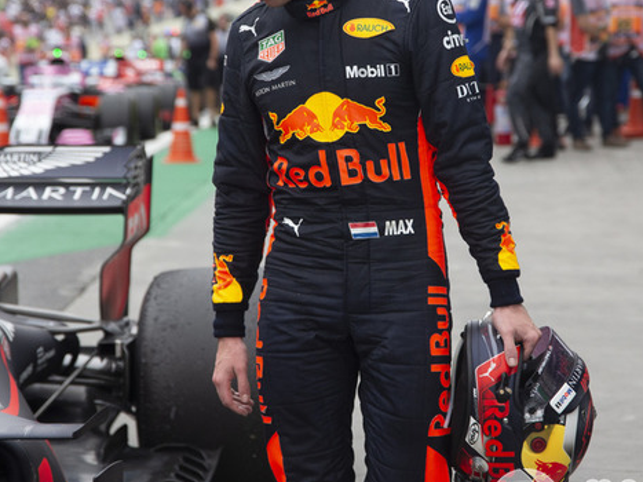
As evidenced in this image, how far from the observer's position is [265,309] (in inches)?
124

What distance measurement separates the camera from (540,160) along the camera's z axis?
13777 mm

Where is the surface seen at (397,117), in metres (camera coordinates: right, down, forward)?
(0.17, -0.28, 3.05)

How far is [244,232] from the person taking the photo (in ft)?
10.7

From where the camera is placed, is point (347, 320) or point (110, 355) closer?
point (347, 320)

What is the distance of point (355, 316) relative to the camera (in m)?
3.03

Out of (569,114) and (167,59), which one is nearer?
(569,114)

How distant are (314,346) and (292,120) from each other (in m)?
0.52

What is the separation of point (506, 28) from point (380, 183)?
12462mm

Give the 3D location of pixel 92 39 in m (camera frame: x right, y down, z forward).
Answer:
(-9.84, -8.68, 57.46)

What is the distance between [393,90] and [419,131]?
119 mm

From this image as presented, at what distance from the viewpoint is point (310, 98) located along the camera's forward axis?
3.05 metres

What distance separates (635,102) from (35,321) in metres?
10.7

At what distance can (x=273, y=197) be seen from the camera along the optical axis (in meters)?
3.22

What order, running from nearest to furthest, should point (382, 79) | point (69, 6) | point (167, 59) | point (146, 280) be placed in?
point (382, 79) < point (146, 280) < point (167, 59) < point (69, 6)

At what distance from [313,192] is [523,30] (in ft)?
34.7

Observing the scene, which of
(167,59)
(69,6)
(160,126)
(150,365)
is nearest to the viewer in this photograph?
(150,365)

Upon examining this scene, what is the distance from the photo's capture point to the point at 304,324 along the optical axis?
307 cm

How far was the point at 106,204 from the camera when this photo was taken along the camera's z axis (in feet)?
17.4

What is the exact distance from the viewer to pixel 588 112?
50.2 ft

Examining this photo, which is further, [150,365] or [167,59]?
[167,59]

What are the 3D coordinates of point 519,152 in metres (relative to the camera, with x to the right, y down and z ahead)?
(2.02, -0.91, 13.83)

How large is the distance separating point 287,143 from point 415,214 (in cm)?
34
